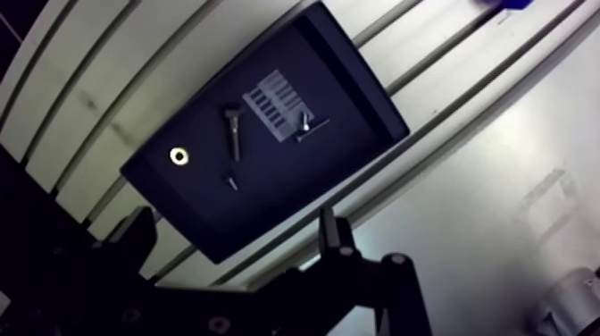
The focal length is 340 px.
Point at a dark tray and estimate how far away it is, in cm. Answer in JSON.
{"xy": [301, 72], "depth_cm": 25.9}
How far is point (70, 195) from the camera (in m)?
0.303
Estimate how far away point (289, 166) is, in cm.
29.4
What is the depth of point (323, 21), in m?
0.223
